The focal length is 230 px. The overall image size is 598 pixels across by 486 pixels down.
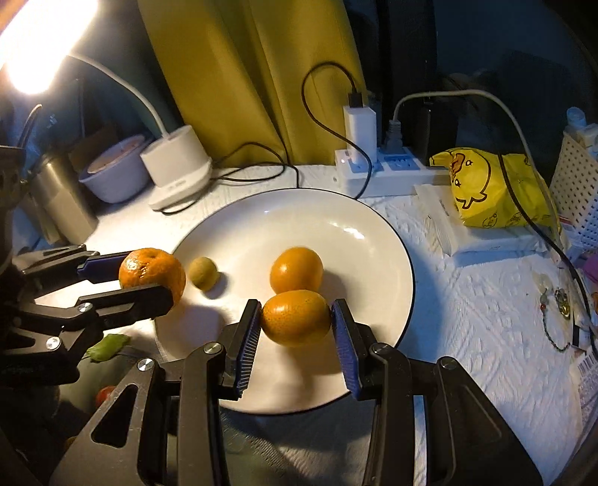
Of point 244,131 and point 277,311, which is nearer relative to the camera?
point 277,311

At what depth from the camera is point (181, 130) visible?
275mm

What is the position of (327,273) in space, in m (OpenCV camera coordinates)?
(0.022, 0.021, 0.166)

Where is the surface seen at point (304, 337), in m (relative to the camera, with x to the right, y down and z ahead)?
(0.004, 0.045, 0.107)

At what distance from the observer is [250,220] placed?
0.204 meters

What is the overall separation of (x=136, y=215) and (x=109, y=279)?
8.05 inches

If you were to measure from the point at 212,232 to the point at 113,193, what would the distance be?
25.2 cm

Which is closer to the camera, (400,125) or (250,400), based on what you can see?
(250,400)

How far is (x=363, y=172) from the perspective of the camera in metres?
0.219

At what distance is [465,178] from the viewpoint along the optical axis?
150mm

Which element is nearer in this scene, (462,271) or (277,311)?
(277,311)

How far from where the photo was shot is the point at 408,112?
197 mm

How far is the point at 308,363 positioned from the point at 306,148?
10.03 inches

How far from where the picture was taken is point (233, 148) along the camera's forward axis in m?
0.313

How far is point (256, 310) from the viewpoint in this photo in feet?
0.358

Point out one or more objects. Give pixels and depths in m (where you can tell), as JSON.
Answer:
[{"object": "yellow duck bag", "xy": [497, 187]}, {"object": "small yellow-green fruit", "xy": [203, 273], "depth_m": 0.160}, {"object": "white perforated basket", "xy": [572, 176]}, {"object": "purple bowl", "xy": [116, 176], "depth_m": 0.259}, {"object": "power strip", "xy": [377, 170], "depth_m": 0.217}, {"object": "plate", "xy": [348, 239], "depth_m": 0.177}]

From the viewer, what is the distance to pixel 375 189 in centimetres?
22.0

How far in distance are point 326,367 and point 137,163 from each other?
1.201 feet
